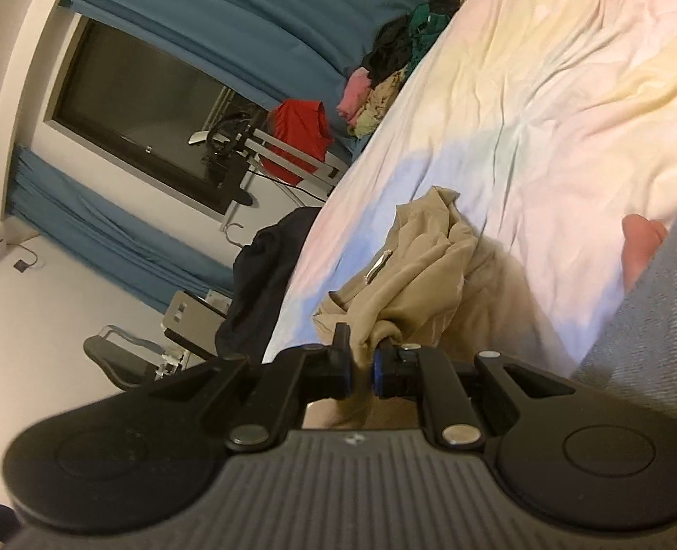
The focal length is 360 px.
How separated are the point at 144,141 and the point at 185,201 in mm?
472

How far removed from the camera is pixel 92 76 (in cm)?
157.8

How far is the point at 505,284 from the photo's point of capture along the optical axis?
0.935 ft

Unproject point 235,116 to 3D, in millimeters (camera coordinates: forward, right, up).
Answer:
(1418, -453, 678)

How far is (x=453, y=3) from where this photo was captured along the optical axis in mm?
1018

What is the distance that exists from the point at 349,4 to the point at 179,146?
48.96 inches

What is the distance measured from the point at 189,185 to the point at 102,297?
0.922 metres

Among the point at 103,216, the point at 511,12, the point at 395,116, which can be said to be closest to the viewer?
the point at 511,12

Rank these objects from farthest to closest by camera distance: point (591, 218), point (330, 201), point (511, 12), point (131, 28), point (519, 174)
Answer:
point (131, 28) → point (330, 201) → point (511, 12) → point (519, 174) → point (591, 218)

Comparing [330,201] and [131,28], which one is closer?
[330,201]

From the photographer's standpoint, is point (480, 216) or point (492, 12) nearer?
point (480, 216)

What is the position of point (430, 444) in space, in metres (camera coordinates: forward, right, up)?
(0.057, 0.015, -0.030)

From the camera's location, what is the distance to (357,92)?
143.6cm

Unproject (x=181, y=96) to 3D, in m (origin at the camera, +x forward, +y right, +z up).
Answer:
(1.739, -0.908, 0.988)

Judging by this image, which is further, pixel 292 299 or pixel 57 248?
pixel 57 248

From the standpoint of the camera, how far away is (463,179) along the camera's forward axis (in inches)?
16.56

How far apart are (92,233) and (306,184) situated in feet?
4.864

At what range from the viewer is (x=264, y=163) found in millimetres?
1362

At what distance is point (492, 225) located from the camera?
1.097 feet

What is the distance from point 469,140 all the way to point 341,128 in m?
1.276

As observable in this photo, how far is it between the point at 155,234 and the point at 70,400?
43.46 inches

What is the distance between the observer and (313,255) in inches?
31.82

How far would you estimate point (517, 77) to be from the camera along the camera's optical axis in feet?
1.310
